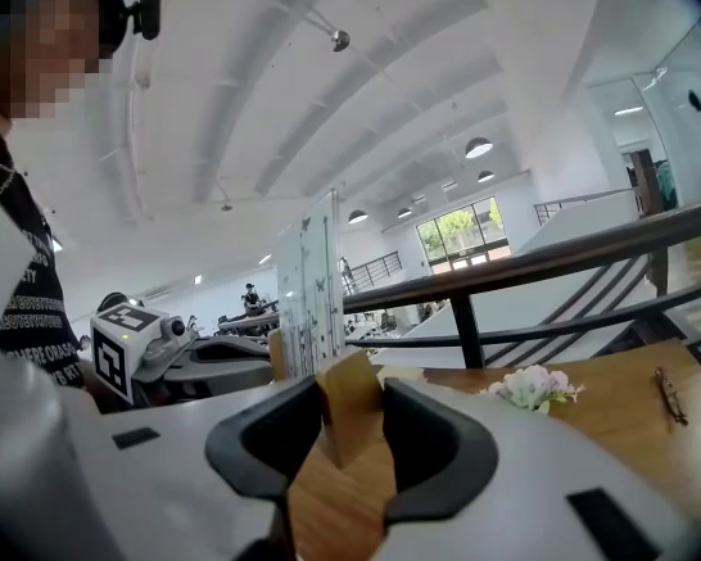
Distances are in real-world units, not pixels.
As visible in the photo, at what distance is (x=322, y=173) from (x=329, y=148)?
93.4 cm

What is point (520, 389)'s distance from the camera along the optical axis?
0.281 metres

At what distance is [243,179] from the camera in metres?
3.637

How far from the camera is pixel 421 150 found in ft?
14.253

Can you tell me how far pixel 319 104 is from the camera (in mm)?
2487

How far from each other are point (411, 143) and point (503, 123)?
2.591 m

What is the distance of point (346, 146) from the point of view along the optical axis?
12.847 ft

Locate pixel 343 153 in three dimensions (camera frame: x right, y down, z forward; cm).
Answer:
(-18.2, -301.7, 414.6)

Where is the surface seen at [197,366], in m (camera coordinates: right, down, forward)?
(-0.147, 0.082, 0.151)

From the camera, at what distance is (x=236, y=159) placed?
9.820 ft

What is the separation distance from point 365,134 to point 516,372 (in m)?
4.742

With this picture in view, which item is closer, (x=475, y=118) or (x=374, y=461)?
(x=374, y=461)

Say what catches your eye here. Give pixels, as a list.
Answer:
- card (312, 288)
- wooden block (351, 410)

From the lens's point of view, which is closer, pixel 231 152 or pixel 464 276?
pixel 464 276

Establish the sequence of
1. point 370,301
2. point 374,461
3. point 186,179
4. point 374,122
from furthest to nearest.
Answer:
point 374,122
point 186,179
point 370,301
point 374,461

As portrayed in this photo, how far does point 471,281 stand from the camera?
19.03 inches

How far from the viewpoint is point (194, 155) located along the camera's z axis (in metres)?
2.314

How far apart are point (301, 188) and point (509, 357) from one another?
18.269ft
